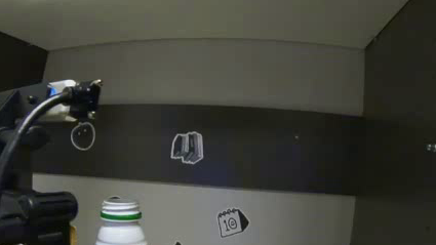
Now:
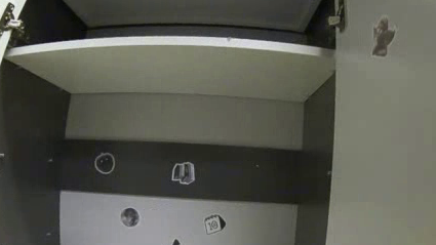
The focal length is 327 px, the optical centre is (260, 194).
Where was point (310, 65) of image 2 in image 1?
out of view
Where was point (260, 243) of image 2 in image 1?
out of view
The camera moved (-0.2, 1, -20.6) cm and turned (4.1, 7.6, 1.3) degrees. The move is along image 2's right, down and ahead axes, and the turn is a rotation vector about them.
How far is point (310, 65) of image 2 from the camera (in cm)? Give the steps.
In image 1: out of view, so can't triangulate
Depth by eye ~ 41.7 cm
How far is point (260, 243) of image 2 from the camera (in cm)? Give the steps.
In image 1: out of view, so can't triangulate
Depth by eye ~ 62.3 cm
